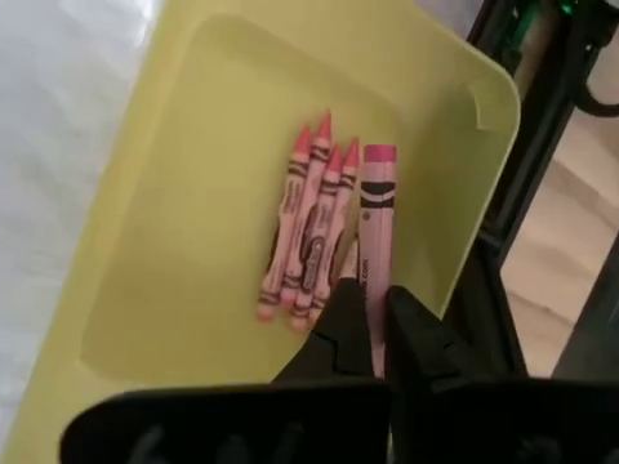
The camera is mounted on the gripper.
* **the spot at pixel (39, 293) distance from viewpoint:** 17.4 cm
* **the spot at pixel (217, 137) depth value:** 18.5 cm
* **the spot at pixel (600, 38) camera depth:** 22.0 cm
* **farther item, the spot at pixel (206, 63) vs the spot at pixel (461, 45):** the spot at pixel (206, 63)
* **depth at the spot at pixel (501, 282):** 16.1 cm
